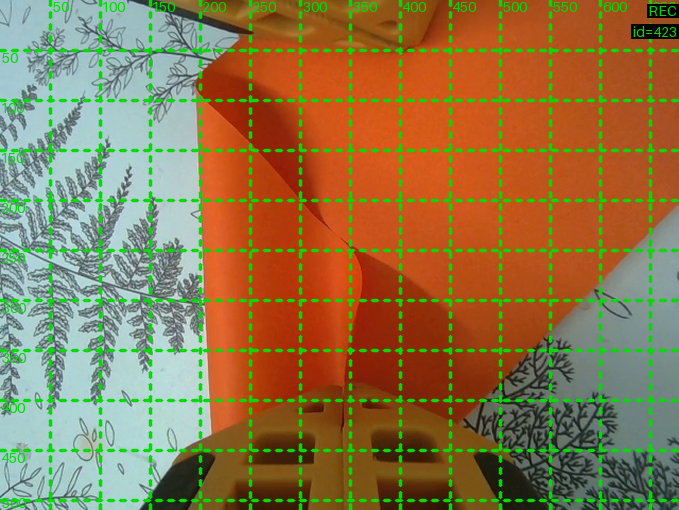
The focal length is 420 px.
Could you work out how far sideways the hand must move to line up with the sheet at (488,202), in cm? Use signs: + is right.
3.0
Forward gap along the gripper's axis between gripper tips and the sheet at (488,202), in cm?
1.4
